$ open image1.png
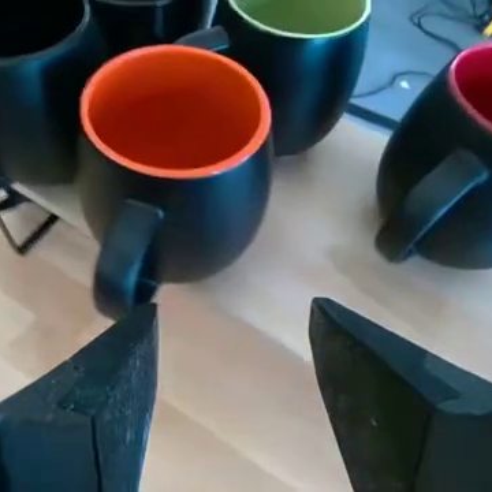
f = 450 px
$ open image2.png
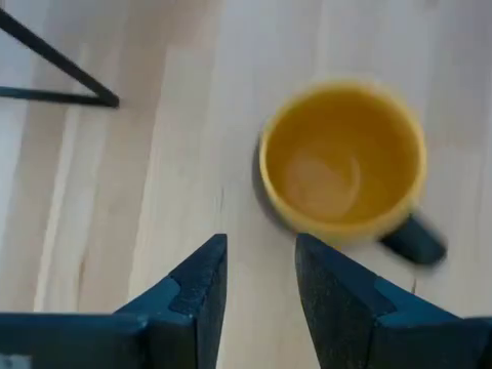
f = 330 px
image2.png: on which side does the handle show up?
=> right
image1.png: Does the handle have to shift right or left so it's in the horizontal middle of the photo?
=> left
